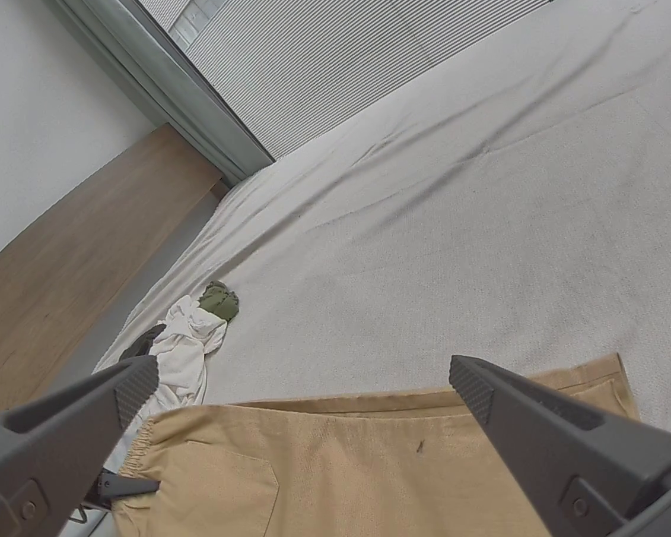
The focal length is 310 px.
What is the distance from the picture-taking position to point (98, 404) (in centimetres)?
6.1

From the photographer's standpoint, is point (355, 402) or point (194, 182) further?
point (194, 182)

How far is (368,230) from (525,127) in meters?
0.271

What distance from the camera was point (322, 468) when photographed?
23.6cm

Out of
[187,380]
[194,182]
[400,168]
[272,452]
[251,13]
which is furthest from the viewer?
[194,182]

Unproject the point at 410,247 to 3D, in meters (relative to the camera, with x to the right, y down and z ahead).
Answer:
(0.092, -0.024, 0.373)

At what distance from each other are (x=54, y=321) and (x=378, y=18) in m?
1.493

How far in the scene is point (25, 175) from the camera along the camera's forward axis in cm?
73.9

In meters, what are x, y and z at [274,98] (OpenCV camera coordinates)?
(-0.252, -0.712, 1.150)

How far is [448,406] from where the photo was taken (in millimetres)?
222

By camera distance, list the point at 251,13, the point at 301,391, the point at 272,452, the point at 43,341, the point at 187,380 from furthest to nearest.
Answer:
the point at 251,13 → the point at 43,341 → the point at 187,380 → the point at 301,391 → the point at 272,452

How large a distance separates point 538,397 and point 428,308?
0.239 meters

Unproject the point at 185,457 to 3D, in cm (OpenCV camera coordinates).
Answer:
(-15.8, 21.6, 29.9)

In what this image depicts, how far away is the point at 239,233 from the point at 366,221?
0.489 meters

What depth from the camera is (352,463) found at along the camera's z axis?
0.232 meters

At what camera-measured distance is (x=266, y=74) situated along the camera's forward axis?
1075 mm

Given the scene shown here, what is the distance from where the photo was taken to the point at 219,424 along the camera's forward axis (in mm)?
316

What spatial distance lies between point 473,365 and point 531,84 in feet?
1.790

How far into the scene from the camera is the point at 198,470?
0.278 meters

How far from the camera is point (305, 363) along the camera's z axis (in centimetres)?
35.4

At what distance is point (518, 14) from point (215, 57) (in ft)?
3.948

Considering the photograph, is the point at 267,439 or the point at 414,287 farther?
the point at 414,287

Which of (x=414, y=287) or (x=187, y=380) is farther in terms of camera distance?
(x=187, y=380)
